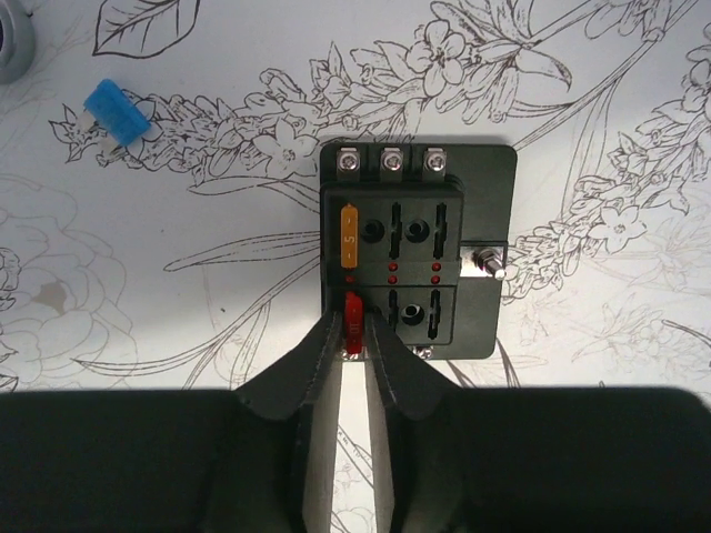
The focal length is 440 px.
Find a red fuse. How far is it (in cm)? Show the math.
Position in the image: (353, 304)
Opposite edges: (353, 293), (353, 353)
Span in the image = 353 - 293 = 60 px
Physical span ≈ 2.1 cm
Distance = focal length × physical span / span in the image = 440 × 2.1 / 60 = 15.4 cm
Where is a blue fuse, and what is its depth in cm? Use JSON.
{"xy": [109, 108], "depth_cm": 14.5}
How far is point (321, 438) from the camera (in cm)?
8.4
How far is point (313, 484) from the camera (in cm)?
6.9
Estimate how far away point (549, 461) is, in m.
0.031
